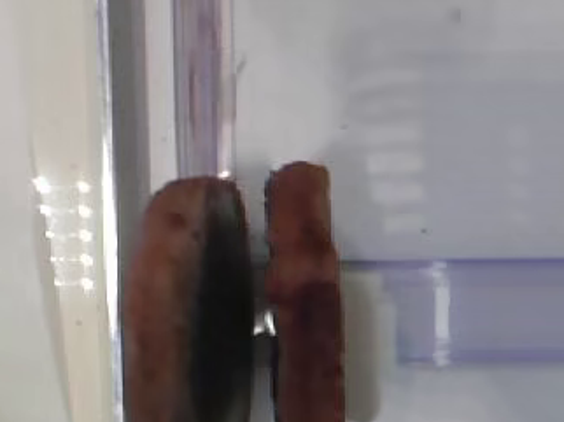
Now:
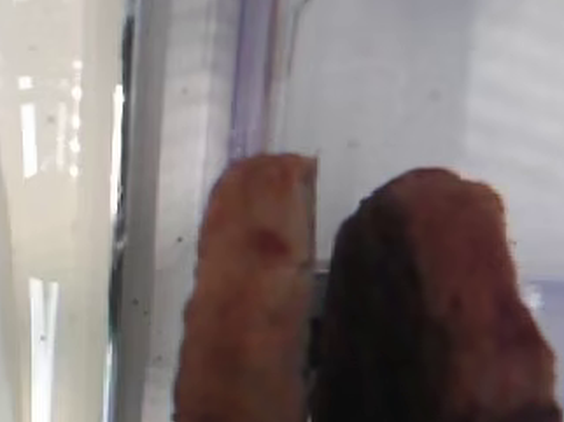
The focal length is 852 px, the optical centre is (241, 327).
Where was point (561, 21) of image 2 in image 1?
[430, 63]
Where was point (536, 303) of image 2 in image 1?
[448, 275]
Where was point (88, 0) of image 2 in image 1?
[91, 86]
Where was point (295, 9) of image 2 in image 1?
[233, 76]
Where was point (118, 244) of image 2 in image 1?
[125, 250]
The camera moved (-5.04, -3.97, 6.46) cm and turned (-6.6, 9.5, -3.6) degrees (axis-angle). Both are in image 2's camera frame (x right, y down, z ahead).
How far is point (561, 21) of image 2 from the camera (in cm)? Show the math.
Same point in image 1: (430, 63)
Lens distortion: small
Corrected for the turn = (430, 63) rotated by (6.6, -9.5, 3.6) degrees = (310, -33)
Parallax in x = 310 − 561 = -251 px
Pixels from centre = 310 − 241 = 69 px
Depth = (focal length × move right − pixels from centre × move ahead) ÷ parallax = (852 × (-5.04) − 69 × 6.46) ÷ (-251) = (-4294.08 − 445.74) ÷ (-251) = -4739.82 ÷ (-251) = 18.9 cm
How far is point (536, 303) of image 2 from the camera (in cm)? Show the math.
Same point in image 1: (448, 275)
Lens distortion: small
Corrected for the turn = (448, 275) rotated by (6.6, -9.5, 3.6) degrees = (310, 187)
Parallax in x = 310 − 536 = -226 px
Pixels from centre = 310 − 241 = 69 px
Depth = (focal length × move right − pixels from centre × move ahead) ÷ parallax = (852 × (-5.04) − 69 × 6.46) ÷ (-226) = (-4294.08 − 445.74) ÷ (-226) = -4739.82 ÷ (-226) = 21.0 cm
